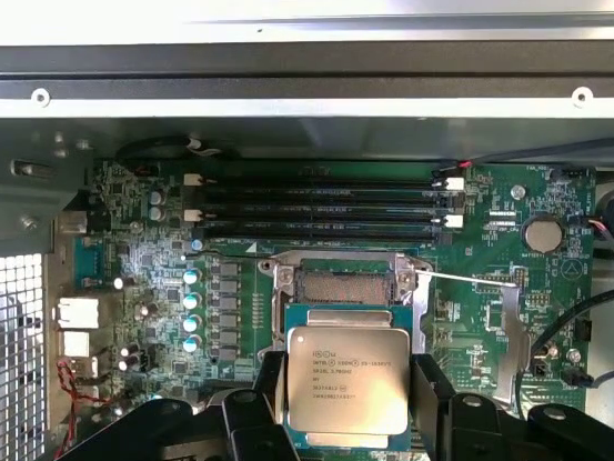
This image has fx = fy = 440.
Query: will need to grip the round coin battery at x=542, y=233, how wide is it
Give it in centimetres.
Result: approximately 2.4 centimetres
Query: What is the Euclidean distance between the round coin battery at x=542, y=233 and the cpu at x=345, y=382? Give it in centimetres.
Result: approximately 17.0 centimetres
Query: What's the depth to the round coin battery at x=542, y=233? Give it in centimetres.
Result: approximately 25.0 centimetres
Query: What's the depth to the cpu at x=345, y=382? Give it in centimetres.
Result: approximately 14.2 centimetres
